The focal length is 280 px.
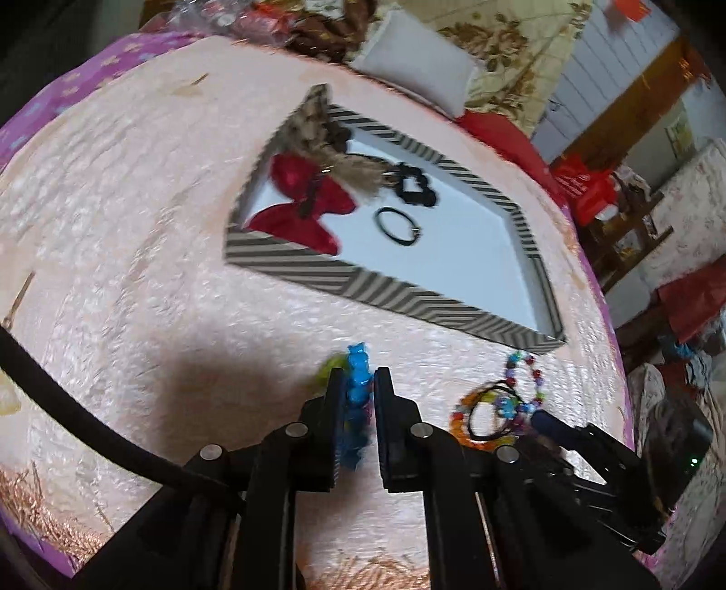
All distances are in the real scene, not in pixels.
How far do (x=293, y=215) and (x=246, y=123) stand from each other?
167 millimetres

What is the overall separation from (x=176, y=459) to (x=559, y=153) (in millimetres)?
1662

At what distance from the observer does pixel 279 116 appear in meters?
0.267

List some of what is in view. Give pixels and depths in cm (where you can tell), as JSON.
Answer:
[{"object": "pink bedspread", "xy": [136, 226], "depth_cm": 14.0}, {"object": "blue bead bracelet", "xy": [356, 385]}]

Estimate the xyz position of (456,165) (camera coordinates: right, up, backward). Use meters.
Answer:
(0.121, 0.180, -0.314)

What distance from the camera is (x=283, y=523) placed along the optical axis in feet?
0.148

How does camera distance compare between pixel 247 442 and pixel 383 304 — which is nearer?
pixel 247 442

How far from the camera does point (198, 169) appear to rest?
0.183 m

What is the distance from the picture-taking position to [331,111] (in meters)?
0.261

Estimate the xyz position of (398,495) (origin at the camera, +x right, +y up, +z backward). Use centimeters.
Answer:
(2.2, -11.6, -14.1)

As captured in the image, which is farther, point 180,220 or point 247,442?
point 180,220

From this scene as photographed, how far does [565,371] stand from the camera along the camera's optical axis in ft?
0.947

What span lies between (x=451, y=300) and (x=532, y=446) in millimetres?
122

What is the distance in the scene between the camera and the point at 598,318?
1.491ft

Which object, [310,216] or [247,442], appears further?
[310,216]

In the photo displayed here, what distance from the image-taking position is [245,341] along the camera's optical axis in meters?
0.147

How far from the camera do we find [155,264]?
138 millimetres

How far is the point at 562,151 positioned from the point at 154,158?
1602mm
